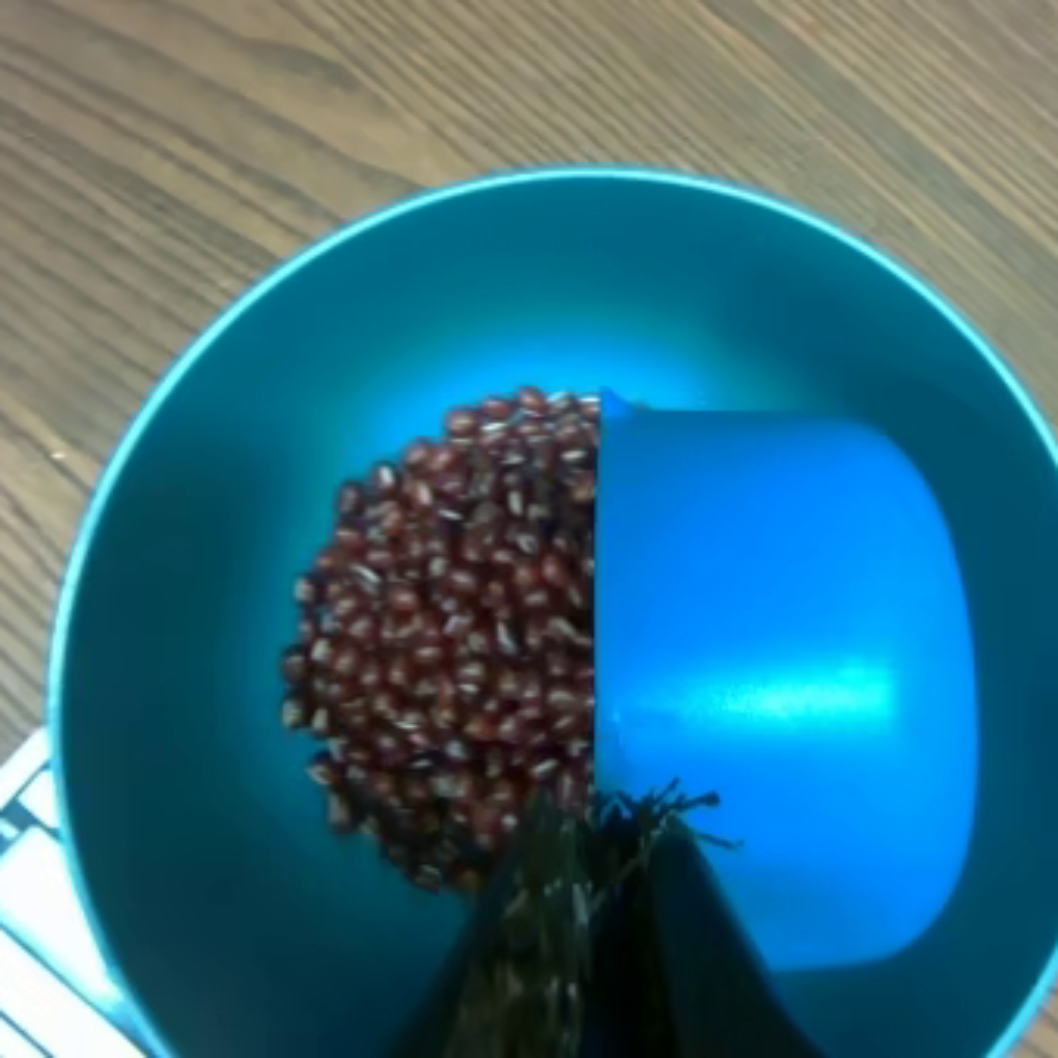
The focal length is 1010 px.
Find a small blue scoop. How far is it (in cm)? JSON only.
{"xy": [785, 679], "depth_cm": 11.5}
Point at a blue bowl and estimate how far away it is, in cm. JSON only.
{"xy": [655, 284], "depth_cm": 18.9}
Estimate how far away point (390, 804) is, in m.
0.204
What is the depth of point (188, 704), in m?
0.177
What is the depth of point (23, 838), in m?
0.220
